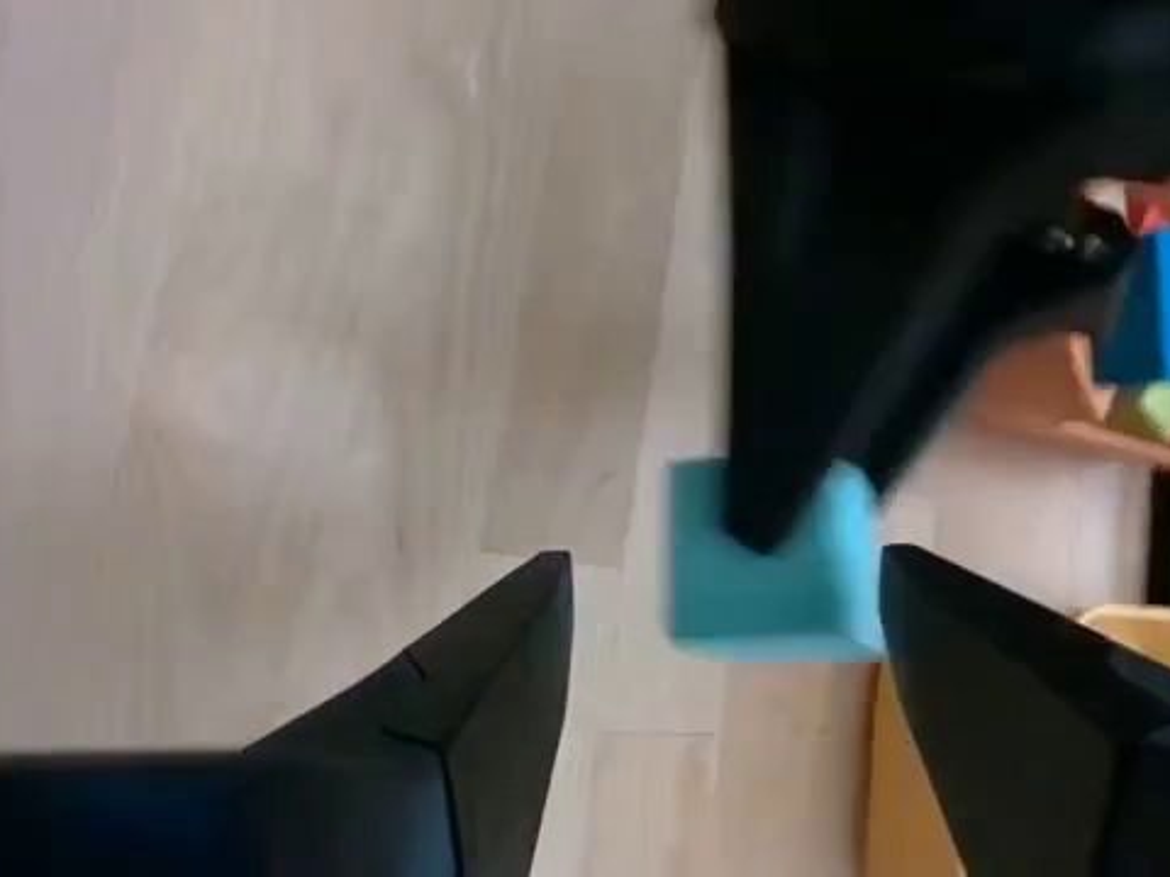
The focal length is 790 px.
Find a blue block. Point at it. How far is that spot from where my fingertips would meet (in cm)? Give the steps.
Where the fingertips would meet: at (717, 577), depth ≈ 10.9 cm
Blue block: at (1149, 349), depth ≈ 30.9 cm
Forward = object depth - fingertip depth = 30.9 - 10.9 = 20.0 cm
Right of the fingertips ≈ 19.0 cm
Down from the fingertips ≈ -5.5 cm
Total distance = √(forward² + right² + down²) = √(20.0² + 19.0² + (-5.5)²) = 28.1 cm
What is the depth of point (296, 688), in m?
0.20
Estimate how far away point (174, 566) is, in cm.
19.2
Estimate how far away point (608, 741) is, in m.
0.25
